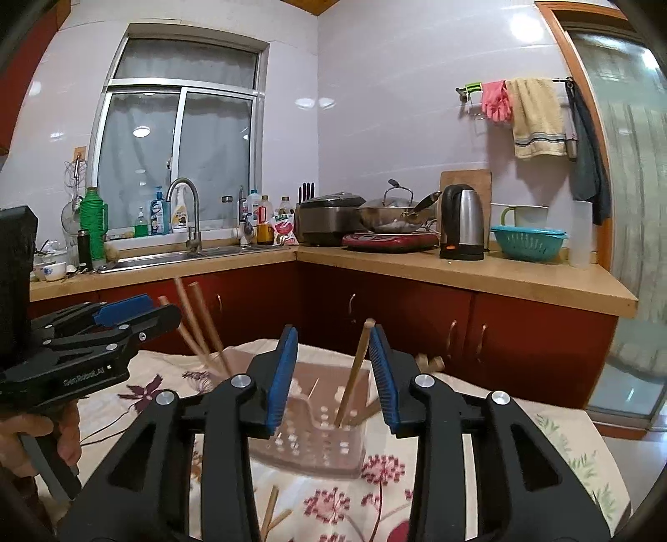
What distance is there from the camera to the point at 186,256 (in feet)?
3.168

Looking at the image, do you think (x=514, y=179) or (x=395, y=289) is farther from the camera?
(x=514, y=179)

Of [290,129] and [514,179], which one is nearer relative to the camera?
[514,179]

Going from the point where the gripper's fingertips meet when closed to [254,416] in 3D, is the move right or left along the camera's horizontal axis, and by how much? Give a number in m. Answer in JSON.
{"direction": "left", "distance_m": 0.025}

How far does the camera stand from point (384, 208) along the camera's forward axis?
3.088ft

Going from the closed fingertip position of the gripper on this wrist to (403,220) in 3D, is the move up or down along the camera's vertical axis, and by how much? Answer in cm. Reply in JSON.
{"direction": "up", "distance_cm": 22.0}

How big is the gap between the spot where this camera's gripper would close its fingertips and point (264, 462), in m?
0.278

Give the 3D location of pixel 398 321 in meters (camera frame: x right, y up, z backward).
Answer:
(0.185, -0.151, -0.717)

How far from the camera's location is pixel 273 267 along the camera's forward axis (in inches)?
39.82

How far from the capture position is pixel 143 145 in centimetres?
113.7

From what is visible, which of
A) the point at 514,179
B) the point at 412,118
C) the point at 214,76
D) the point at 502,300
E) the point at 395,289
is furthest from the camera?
the point at 214,76

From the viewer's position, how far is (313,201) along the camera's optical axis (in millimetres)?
1154

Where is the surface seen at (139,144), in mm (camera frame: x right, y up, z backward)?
(-1214, 773, -1122)

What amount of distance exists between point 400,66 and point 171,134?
1.454m

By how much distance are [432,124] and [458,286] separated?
948mm

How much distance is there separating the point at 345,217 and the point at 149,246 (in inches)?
40.88

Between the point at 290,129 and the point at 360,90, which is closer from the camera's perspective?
the point at 360,90

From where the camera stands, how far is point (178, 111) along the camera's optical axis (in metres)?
1.157

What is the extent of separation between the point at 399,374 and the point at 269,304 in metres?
0.976

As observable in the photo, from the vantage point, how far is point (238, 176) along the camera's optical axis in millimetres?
1576

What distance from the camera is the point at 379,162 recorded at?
1.372m

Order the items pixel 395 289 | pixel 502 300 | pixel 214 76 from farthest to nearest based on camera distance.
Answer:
pixel 214 76 → pixel 395 289 → pixel 502 300

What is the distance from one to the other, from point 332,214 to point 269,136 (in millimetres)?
848

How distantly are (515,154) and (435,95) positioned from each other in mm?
532

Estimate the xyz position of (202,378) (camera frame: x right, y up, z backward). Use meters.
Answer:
(-0.279, -0.233, -0.461)

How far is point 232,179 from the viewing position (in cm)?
155.4

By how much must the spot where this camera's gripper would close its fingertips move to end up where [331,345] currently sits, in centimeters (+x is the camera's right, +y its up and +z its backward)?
(-1.2, -26.3, -84.4)
